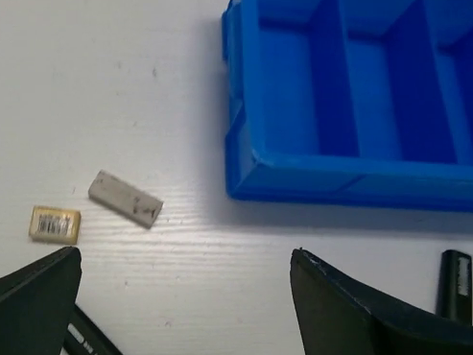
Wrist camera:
**Question:** Horizontally speaking, is the blue tray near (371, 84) right of the tool tip?
a: Yes
b: No
**Answer:** a

**Question:** Could you work out how far sideways the hand needs to shift to line up with the small cream block near (113, 193)?
a: right 58 millimeters
b: left 58 millimeters
**Answer:** b

**Question:** Is the small cream block near (113, 193) beyond where the jaws end up after a 60 millimeters advance along their pointing direction?
a: Yes
b: No
**Answer:** a

